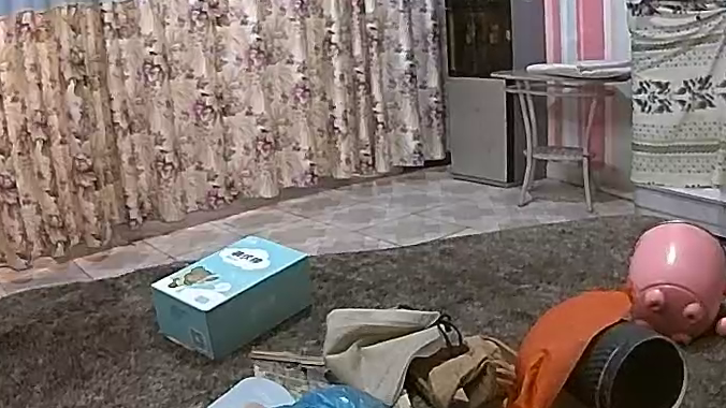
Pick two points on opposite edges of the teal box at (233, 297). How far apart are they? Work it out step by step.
Actual size ≈ 13.0 cm
Edges: (161, 332), (308, 262)
Size in pixels = √((308 − 161)² + (332 − 262)²) = 163 px
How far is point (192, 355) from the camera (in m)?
0.49
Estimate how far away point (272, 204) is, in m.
2.92
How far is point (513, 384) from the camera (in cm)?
37.9
